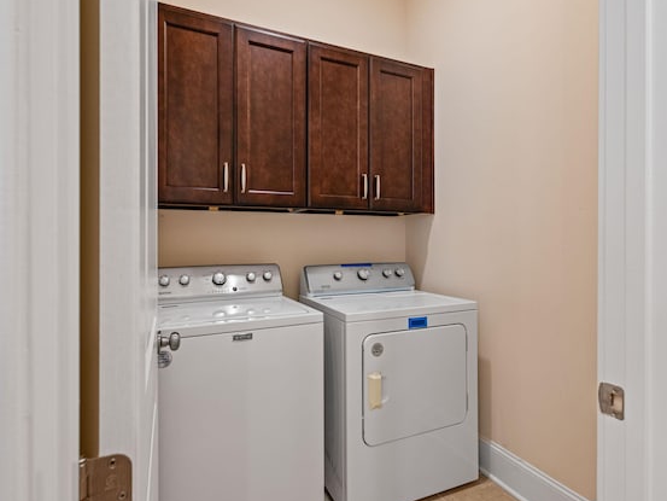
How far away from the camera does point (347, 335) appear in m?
1.62

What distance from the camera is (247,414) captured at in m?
1.46

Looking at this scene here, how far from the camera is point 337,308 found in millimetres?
1757

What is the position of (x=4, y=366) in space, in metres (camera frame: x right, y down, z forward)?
(-0.24, 0.08, 0.27)

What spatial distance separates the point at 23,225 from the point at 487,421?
2190 millimetres

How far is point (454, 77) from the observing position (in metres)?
2.15

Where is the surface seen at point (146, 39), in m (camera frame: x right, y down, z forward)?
(-0.27, -0.30, 0.54)

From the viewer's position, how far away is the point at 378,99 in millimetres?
2101

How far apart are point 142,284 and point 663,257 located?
83cm

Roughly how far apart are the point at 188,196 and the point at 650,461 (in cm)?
170

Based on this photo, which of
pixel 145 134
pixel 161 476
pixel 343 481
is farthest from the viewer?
pixel 343 481

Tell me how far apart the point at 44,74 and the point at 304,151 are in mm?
1685

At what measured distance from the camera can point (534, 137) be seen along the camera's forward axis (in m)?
1.72

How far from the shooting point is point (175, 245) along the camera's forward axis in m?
1.98

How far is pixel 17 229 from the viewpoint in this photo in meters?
0.27

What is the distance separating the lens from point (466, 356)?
6.17 ft

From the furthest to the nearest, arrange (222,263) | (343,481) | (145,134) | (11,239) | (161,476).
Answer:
(222,263)
(343,481)
(161,476)
(145,134)
(11,239)

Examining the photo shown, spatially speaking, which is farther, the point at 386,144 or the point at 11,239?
the point at 386,144

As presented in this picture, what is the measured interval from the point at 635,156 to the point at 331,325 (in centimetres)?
131

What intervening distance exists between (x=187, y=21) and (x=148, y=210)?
1.43m

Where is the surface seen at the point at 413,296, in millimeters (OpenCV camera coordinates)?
(465, 269, 2194)

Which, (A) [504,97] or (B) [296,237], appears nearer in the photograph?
(A) [504,97]

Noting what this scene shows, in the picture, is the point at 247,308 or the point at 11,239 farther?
the point at 247,308
